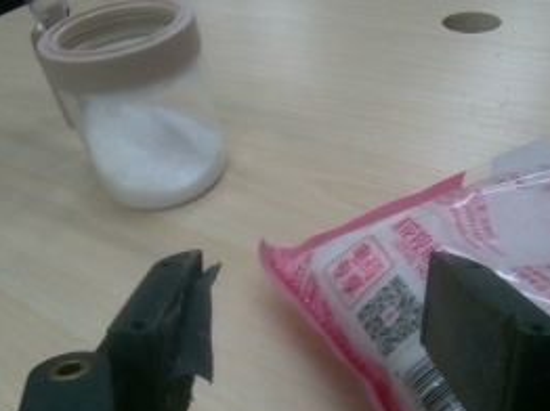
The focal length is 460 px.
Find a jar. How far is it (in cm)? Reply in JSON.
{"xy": [120, 53], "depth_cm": 20.2}
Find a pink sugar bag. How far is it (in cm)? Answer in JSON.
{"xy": [534, 227], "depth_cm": 15.9}
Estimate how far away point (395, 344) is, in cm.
14.4
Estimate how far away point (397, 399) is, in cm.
14.5
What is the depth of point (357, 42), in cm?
40.0
